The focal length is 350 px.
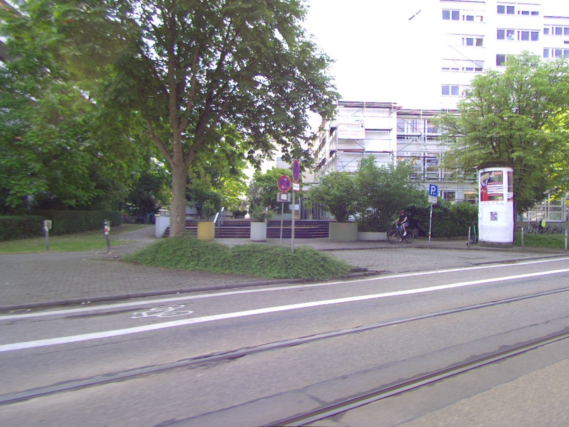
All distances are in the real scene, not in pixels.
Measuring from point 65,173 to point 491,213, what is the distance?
22.1 metres

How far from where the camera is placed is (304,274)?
367 inches

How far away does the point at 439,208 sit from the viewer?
22.6 metres

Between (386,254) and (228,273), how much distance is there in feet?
23.3

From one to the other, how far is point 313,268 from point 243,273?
1981mm

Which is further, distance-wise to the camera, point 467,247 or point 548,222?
point 548,222

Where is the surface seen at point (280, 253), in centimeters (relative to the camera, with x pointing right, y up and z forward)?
(-10, -113, 1035)

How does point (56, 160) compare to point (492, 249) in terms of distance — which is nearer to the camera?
point (492, 249)

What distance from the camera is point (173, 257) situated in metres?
11.2

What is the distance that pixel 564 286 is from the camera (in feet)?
25.1

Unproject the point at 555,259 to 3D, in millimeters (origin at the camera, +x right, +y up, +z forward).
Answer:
(10355, -1709, 13016)

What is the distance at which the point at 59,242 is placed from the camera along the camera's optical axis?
47.6 feet

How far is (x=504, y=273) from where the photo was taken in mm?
9773

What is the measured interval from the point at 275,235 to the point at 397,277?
1105 centimetres

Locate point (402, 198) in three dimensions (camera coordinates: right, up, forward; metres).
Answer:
(6.53, 0.80, 19.25)

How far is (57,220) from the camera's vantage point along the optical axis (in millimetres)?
17450

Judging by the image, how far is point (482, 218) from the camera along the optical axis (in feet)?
80.7

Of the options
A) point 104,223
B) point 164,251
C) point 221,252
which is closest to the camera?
point 221,252

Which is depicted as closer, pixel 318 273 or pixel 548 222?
pixel 318 273

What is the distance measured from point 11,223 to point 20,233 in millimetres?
863

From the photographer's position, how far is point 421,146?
116ft

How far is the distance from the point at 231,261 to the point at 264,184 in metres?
19.0

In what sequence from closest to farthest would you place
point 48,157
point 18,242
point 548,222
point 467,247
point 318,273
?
point 318,273, point 18,242, point 467,247, point 48,157, point 548,222
